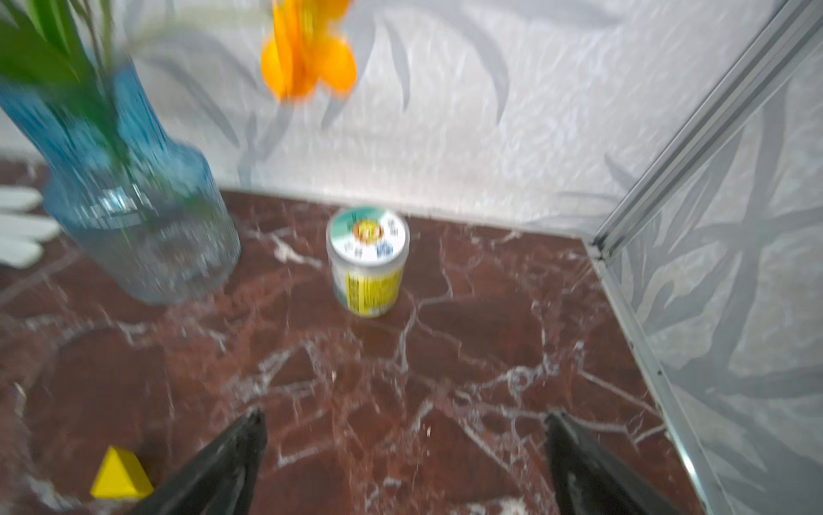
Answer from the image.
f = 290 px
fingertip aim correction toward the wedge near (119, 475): left by 20.4 centimeters / down by 13.3 centimeters
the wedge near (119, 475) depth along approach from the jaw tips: 5.5 centimeters
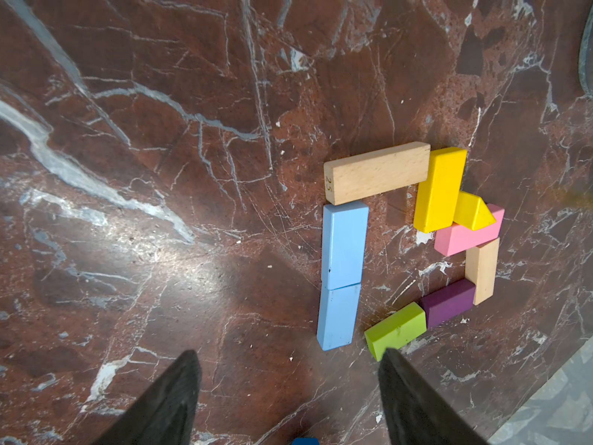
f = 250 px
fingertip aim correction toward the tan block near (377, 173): right by 5.8 centimeters / up by 3.9 centimeters
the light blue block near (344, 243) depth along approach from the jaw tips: 9.2 centimeters
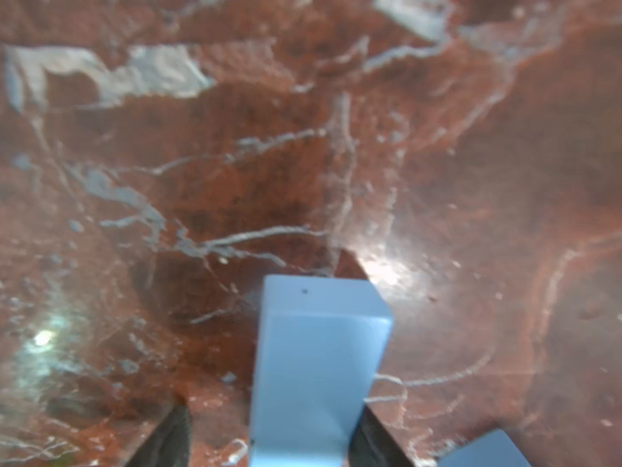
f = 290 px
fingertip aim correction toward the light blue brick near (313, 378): right by 1.1 centimeters / up by 3.1 centimeters
